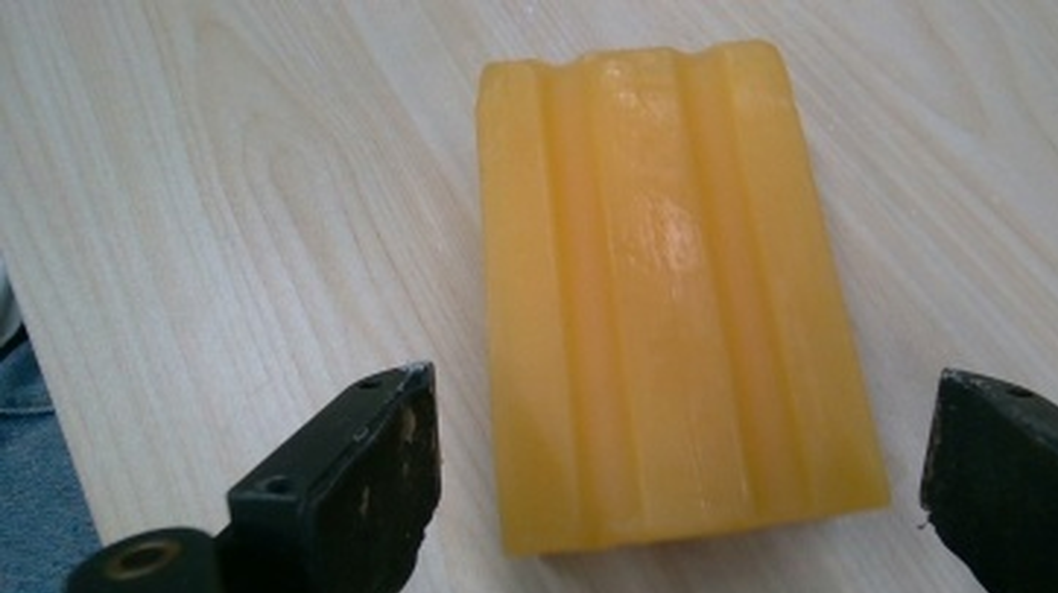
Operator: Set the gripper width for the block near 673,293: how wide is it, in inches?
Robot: 2.8 in.
